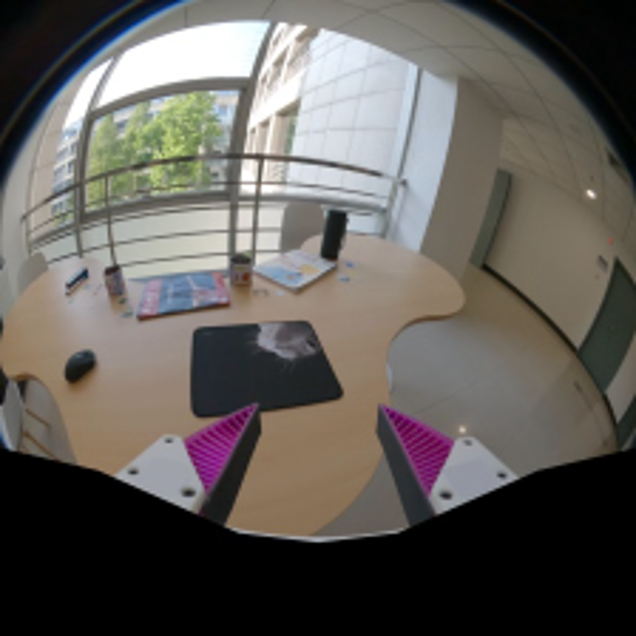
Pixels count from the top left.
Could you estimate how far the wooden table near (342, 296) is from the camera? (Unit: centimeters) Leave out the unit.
78.7
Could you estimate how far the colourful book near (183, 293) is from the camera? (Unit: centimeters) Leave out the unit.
65.1
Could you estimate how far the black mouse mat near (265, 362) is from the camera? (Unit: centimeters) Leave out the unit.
51.3
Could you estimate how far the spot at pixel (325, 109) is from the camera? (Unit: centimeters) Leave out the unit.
274.8
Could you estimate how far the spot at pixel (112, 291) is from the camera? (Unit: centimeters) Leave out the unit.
57.2
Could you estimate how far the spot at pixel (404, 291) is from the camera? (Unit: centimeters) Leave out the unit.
90.1
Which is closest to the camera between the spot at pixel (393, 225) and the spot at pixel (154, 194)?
spot at pixel (154, 194)
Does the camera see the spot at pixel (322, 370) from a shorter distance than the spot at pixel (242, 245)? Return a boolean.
true
